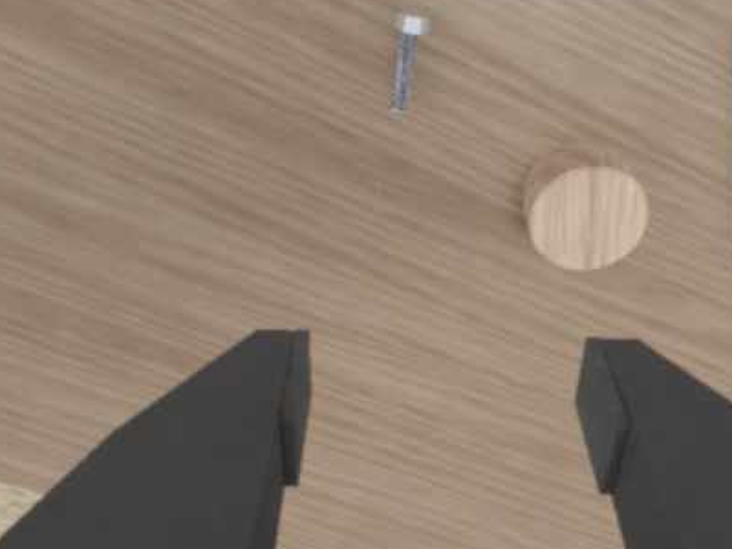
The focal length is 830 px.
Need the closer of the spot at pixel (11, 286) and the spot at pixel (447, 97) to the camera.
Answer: spot at pixel (447, 97)
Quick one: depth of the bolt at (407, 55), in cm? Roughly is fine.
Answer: 28
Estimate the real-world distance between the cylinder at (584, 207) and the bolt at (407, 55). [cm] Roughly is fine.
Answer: 8
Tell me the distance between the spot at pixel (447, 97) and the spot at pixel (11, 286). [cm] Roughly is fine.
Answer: 19
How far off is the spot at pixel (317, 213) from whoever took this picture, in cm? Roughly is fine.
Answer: 32
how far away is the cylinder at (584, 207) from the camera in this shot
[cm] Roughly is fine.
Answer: 29
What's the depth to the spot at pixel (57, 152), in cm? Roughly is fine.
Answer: 31
